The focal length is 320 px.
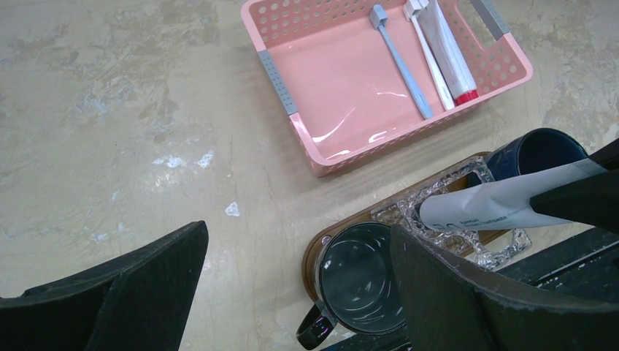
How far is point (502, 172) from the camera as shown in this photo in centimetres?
31.9

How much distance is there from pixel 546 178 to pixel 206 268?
323 millimetres

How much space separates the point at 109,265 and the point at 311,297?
11.41 inches

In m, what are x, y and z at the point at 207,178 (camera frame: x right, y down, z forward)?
(-0.127, 0.002, 0.377)

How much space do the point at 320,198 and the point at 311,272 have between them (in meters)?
0.092

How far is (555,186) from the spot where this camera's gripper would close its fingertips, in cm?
13.2

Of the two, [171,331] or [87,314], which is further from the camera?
[171,331]

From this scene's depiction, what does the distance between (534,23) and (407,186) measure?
36.3 cm

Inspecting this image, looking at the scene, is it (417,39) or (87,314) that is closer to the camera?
(87,314)

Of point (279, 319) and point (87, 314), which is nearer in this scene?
point (87, 314)

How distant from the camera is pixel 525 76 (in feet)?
1.213

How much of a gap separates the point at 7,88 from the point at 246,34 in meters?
0.295

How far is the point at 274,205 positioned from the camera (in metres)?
0.379

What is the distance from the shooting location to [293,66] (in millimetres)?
427

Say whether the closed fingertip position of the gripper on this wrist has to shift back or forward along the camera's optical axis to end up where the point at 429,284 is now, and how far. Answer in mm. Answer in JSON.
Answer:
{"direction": "back", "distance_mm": 51}

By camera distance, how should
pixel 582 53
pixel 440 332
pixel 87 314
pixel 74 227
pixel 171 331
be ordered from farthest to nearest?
pixel 582 53 > pixel 74 227 > pixel 171 331 > pixel 440 332 > pixel 87 314

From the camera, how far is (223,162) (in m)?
0.384

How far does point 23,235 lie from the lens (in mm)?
337

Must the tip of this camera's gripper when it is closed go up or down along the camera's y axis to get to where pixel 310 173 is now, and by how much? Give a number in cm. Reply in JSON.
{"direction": "up", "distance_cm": 2.8}

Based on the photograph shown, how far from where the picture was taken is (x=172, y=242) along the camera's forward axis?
111 mm

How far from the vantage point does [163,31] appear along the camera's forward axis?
0.420 meters

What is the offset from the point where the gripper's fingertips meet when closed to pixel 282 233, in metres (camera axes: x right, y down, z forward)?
(-0.030, 0.042, 0.223)

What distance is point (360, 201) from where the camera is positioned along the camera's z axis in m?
0.393

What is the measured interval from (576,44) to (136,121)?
2.182ft

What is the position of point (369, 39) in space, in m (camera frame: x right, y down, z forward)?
(0.081, -0.197, 0.452)

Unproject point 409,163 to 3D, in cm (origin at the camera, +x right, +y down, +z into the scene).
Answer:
(12.5, -1.8, 41.4)

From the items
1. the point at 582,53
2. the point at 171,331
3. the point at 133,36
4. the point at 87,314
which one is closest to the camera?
the point at 87,314
